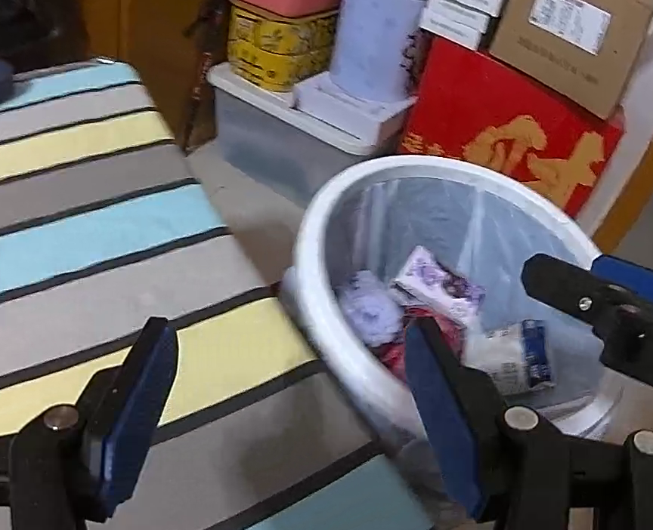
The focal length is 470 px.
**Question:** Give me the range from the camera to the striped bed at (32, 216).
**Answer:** 24.5 cm

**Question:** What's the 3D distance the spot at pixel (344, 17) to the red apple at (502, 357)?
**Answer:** Not in this picture

